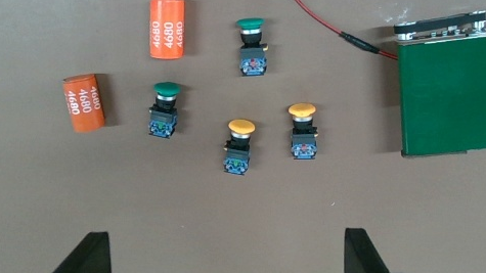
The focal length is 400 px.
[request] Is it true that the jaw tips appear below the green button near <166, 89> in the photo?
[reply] Yes.
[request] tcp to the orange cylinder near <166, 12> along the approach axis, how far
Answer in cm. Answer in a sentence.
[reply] I'd say 38.3cm.
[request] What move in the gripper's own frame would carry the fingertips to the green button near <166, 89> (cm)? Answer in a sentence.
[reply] 11.9cm to the left, 2.6cm up and 41.4cm forward to get there.
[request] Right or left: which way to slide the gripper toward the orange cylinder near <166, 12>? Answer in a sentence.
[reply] I'm going with left.
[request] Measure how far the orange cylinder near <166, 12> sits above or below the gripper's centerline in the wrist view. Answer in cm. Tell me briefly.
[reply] Just 13.3cm up.
